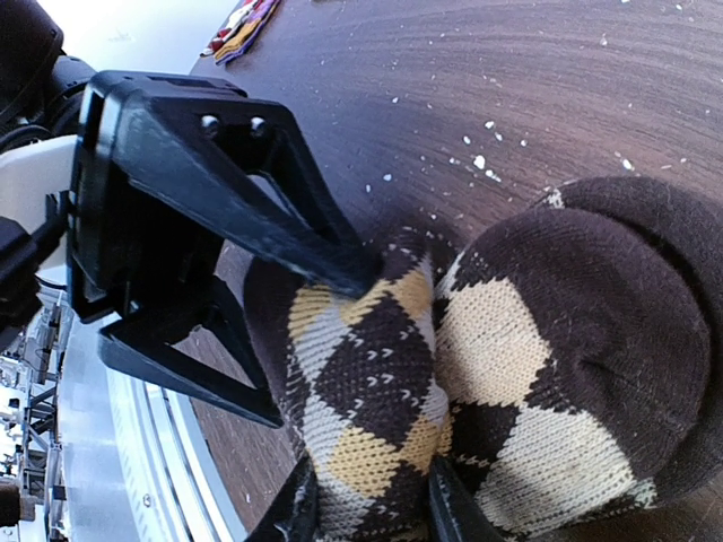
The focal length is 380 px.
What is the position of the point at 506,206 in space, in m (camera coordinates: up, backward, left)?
(0.019, -0.112, -0.043)

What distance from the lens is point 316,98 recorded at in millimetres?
209

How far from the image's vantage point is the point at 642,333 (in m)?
0.065

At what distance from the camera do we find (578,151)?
0.100 m

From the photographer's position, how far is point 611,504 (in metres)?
0.060

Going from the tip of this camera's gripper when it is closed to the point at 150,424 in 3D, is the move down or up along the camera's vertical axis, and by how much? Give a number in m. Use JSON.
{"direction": "down", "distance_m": 0.059}

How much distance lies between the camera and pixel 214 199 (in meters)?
0.085

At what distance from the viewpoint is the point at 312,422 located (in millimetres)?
84

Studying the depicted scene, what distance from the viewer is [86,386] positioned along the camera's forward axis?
42.5cm

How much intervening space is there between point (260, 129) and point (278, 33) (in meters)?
0.266

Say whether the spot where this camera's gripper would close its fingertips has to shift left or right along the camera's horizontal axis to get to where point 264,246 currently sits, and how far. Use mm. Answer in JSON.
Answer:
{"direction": "left", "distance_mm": 26}

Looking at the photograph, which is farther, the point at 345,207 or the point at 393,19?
the point at 393,19

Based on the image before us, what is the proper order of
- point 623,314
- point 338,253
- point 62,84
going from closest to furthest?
point 623,314 → point 338,253 → point 62,84

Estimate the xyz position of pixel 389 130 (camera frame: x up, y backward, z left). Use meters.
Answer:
(0.059, -0.158, -0.010)

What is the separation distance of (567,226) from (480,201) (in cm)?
4.1

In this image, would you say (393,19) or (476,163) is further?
(393,19)

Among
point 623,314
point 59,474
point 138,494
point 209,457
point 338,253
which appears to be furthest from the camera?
point 59,474

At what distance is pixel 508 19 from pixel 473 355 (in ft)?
0.451

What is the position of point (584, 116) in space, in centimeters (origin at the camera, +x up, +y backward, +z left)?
(4.7, -10.1, -6.8)

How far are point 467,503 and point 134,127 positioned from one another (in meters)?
0.115

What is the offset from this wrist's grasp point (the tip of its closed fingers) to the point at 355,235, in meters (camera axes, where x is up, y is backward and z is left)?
(0.064, -0.018, 0.005)

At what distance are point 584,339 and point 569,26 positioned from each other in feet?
0.383

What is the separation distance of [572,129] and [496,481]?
10.3cm

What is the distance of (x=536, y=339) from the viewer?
0.082 meters

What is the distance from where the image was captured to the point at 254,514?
142 millimetres

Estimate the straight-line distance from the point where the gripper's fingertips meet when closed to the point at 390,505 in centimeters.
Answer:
2.3

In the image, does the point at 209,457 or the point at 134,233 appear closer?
the point at 134,233
